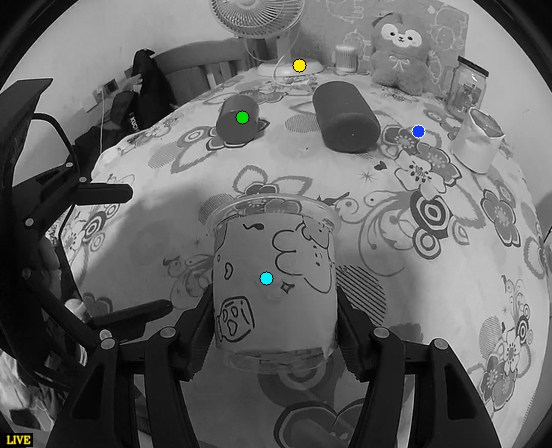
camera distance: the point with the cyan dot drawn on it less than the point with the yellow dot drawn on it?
Yes.
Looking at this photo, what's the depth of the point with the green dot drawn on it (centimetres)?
22.3 centimetres.
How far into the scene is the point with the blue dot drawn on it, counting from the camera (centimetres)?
24.4 centimetres.
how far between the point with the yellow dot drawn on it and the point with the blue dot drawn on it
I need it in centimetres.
33.5 centimetres.
